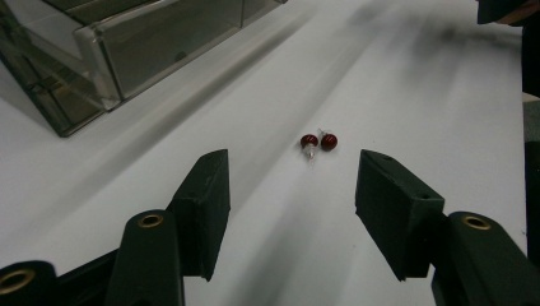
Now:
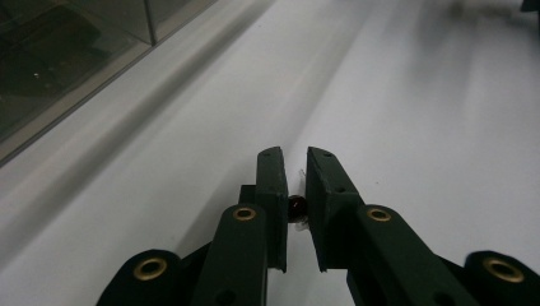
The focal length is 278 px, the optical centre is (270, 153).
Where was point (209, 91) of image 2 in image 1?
[255, 79]
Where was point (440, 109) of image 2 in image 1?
[426, 100]
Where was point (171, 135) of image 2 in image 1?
[229, 104]
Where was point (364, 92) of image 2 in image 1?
[368, 86]
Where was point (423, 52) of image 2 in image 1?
[417, 62]
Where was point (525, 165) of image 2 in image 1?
[492, 140]
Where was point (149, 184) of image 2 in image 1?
[216, 130]
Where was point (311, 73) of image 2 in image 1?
[328, 72]
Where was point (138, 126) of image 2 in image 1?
[208, 98]
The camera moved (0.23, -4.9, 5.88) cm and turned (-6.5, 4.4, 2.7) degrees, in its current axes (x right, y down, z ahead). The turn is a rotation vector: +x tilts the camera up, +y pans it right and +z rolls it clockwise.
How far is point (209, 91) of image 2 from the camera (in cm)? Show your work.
Same point in image 1: (255, 79)
Lens distortion: small
Without the rotation = (255, 79) rotated by (6.5, -4.4, -2.7) degrees = (228, 45)
Disparity in y = 45 - 91 = -46 px
Pixels from centre = 45 - 153 = -108 px
Depth = (focal length · move down - pixels from centre · move ahead) / disparity = (278 · (-4.9) - (-108) · 5.88) / (-46) = (-1362.2 - (-635.04)) / (-46) = -727.16 / (-46) = 15.8 cm
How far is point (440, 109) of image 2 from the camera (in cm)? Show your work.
Same point in image 1: (426, 100)
Lens distortion: small
Without the rotation = (426, 100) rotated by (6.5, -4.4, -2.7) degrees = (400, 62)
Disparity in y = 62 - 109 = -47 px
Pixels from centre = 62 - 153 = -91 px
Depth = (focal length · move down - pixels from centre · move ahead) / disparity = (278 · (-4.9) - (-91) · 5.88) / (-47) = (-1362.2 - (-535.08)) / (-47) = -827.12 / (-47) = 17.6 cm
